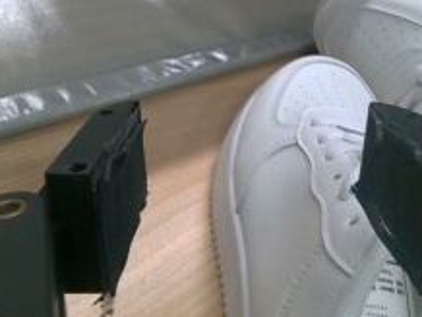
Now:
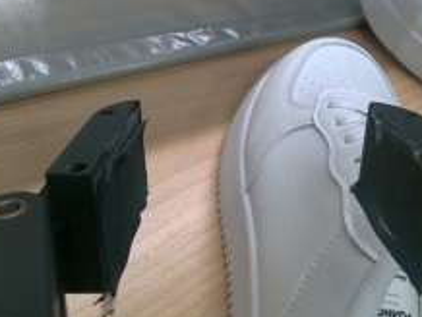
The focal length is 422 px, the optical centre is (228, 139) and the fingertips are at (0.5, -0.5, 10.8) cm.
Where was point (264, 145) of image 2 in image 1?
[250, 166]
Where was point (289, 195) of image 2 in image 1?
[274, 214]
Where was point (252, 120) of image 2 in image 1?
[240, 141]
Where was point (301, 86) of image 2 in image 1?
[285, 105]
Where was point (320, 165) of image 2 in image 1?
[302, 183]
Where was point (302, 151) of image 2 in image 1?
[286, 170]
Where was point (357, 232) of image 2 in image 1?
[334, 249]
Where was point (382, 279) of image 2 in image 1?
[357, 293]
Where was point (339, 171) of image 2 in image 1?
[320, 188]
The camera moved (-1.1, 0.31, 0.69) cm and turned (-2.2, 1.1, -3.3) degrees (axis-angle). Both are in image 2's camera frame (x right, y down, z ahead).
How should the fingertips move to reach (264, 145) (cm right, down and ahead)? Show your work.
Match in image 1: (250, 166)
Lens distortion: small
Corrected for the turn = (250, 166) rotated by (2.2, -1.1, 3.3) degrees = (241, 151)
Disparity in x = 241 - 264 = -23 px
Pixels from centre = 241 - 228 = 13 px
Depth = (focal length * move right - pixels from centre * move ahead) / disparity = (422 * (-1.1) - 13 * 0.69) / (-23) = (-464.2 - 8.97) / (-23) = -473.17 / (-23) = 20.6 cm
Right of the camera = (x - centre x) * depth / focal length = (264 - 228) * 20.6 / 422 = 1.8 cm
Down from the camera = (y - centre y) * depth / focal length = (145 - 139) * 20.6 / 422 = 0.3 cm
From the fingertips = (right, down, depth) - fingertips = (1.8, 0.3, 20.6) - (0.5, -0.5, 10.8) = (1.3, 0.8, 9.8) cm
Between the fingers? no
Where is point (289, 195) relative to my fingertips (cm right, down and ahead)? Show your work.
Match in image 1: (274, 214)
Lens distortion: small
Corrected for the turn = (274, 214) rotated by (2.2, -1.1, 3.3) degrees = (262, 200)
Disparity in x = 262 - 289 = -27 px
Pixels from centre = 262 - 228 = 34 px
Depth = (focal length * move right - pixels from centre * move ahead) / disparity = (422 * (-1.1) - 34 * 0.69) / (-27) = (-464.2 - 23.46) / (-27) = -487.66 / (-27) = 18.1 cm
Right of the camera = (x - centre x) * depth / focal length = (289 - 228) * 18.1 / 422 = 2.6 cm
Down from the camera = (y - centre y) * depth / focal length = (195 - 139) * 18.1 / 422 = 2.4 cm
From the fingertips = (right, down, depth) - fingertips = (2.6, 2.4, 18.1) - (0.5, -0.5, 10.8) = (2.1, 2.9, 7.3) cm
Between the fingers? no
